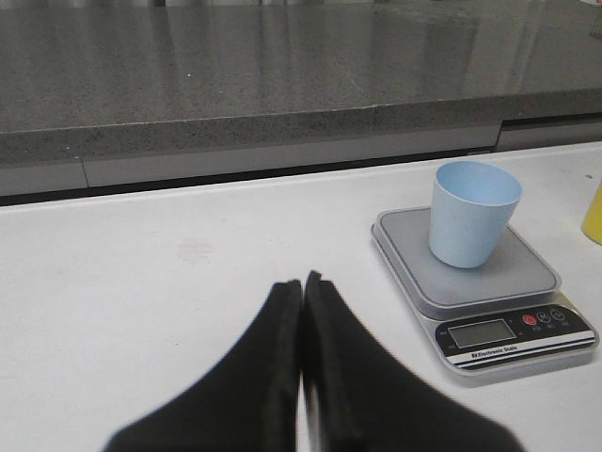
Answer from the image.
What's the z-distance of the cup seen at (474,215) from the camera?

39.4cm

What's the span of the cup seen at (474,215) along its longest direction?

10.3cm

